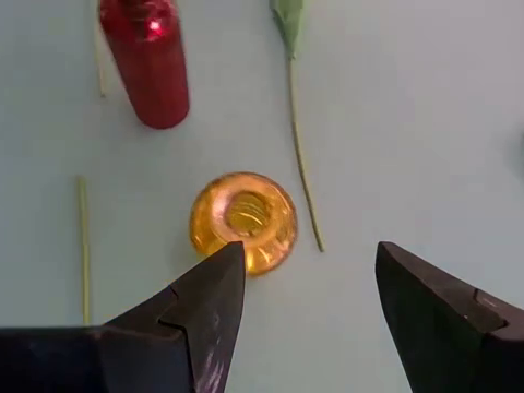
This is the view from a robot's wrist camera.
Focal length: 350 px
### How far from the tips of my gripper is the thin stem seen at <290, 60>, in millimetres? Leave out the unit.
315

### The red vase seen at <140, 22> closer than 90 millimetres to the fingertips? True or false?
False.

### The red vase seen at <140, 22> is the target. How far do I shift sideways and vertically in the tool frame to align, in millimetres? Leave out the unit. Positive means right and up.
[-100, 82]

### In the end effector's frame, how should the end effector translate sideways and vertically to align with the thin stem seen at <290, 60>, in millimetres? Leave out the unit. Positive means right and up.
[1, 60]

